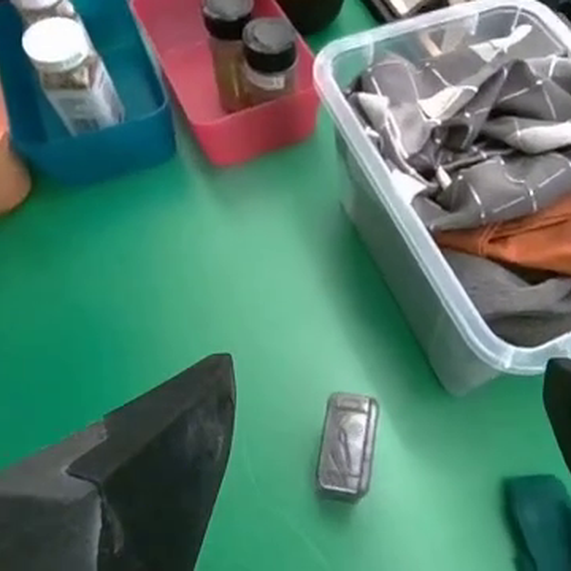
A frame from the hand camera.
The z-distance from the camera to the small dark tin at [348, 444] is 12 inches.
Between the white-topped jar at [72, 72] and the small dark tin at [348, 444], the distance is 14 inches.
